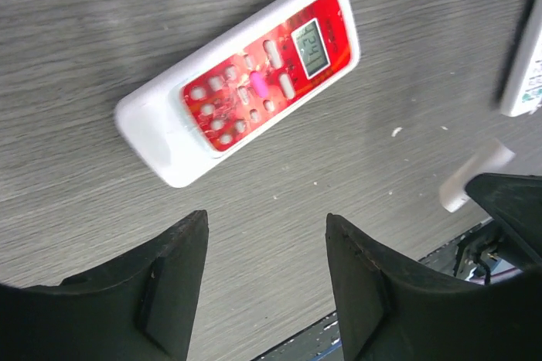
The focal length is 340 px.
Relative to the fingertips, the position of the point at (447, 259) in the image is lower.
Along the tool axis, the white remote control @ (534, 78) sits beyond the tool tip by 0.179 m.
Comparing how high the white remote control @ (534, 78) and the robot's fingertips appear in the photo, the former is higher.
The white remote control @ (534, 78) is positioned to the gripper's right.
